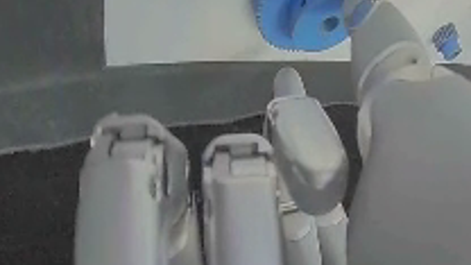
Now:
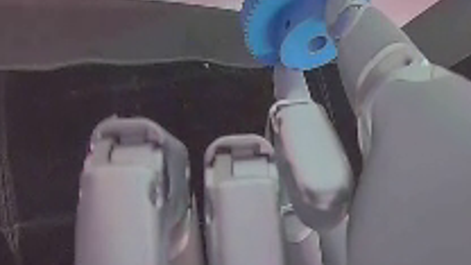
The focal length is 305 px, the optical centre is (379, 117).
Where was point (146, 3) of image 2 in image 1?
[322, 62]
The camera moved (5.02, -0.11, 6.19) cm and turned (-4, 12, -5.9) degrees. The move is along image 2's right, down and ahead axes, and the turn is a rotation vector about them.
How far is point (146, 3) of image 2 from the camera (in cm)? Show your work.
Same point in image 1: (322, 62)
Lens distortion: too large to triangulate
Estimated depth: about 13.5 cm
